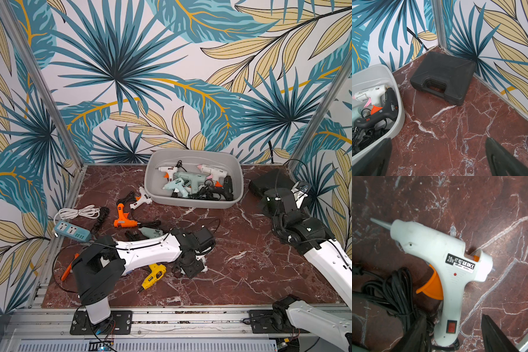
- Does aligning the hand with the orange trigger at (434, 286) involve moving right?
(A) Yes
(B) No
- (B)
